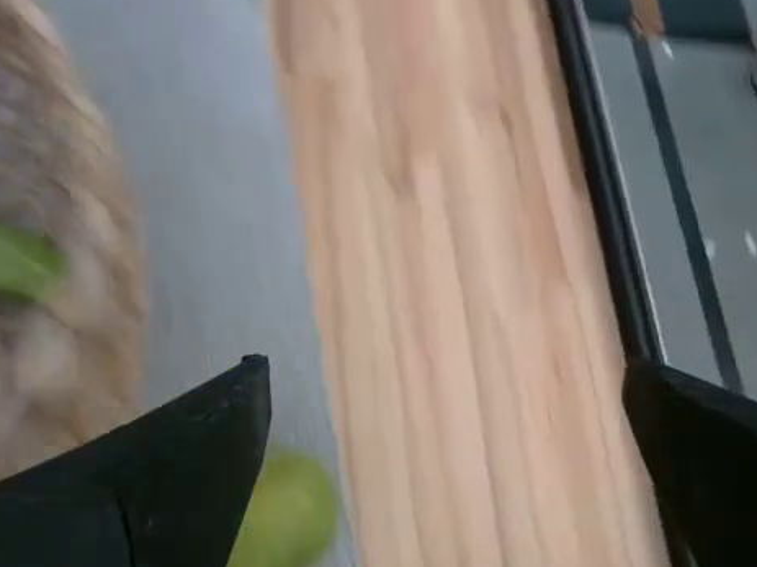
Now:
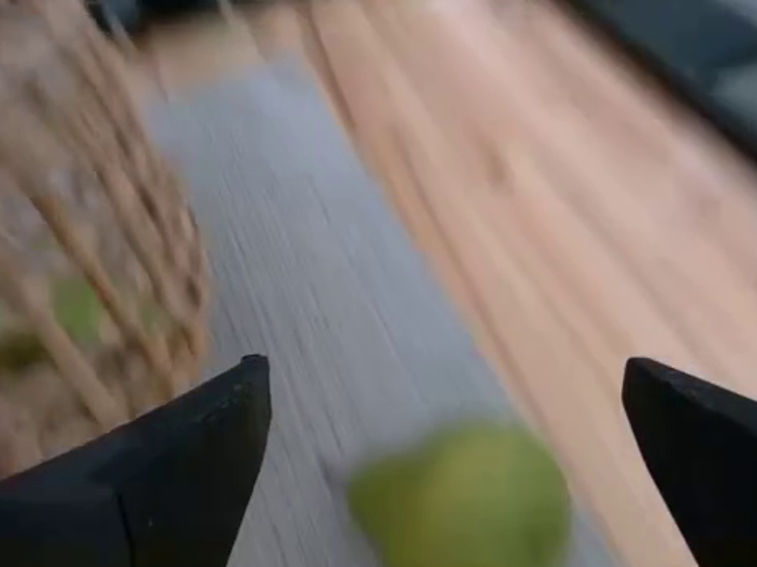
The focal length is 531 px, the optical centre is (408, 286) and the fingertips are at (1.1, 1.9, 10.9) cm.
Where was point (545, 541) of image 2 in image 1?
[306, 555]
